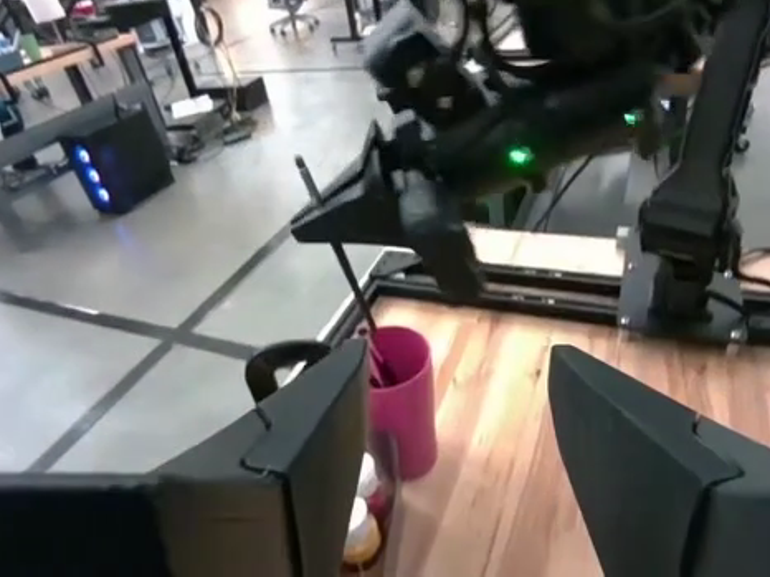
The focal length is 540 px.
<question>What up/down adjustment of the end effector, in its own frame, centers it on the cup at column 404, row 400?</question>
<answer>down 0.174 metres</answer>
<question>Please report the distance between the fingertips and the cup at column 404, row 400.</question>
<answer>0.319 metres</answer>
